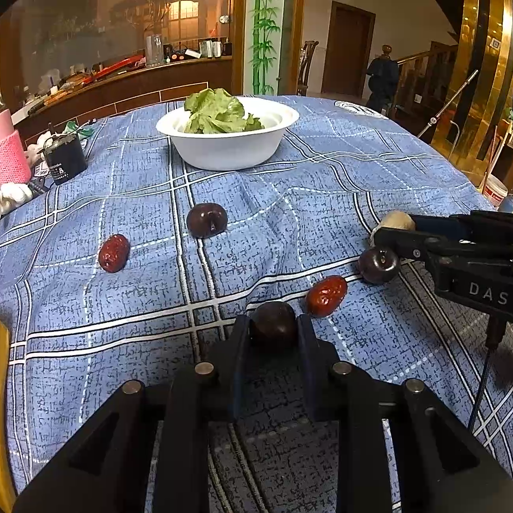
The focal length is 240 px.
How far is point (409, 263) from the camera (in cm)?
16.8
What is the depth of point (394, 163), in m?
0.271
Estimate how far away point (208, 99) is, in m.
0.209
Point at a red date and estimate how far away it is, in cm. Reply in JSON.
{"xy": [114, 251], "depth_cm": 14.1}
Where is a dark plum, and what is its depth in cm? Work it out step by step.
Pixel: (206, 219)
Opposite edges: (186, 220), (227, 220)
Span in pixels = 227 - 186 = 41 px
Physical span ≈ 2.8 cm
Depth = focal length * physical span / span in pixels = 240 * 2.8 / 41 = 16.4 cm
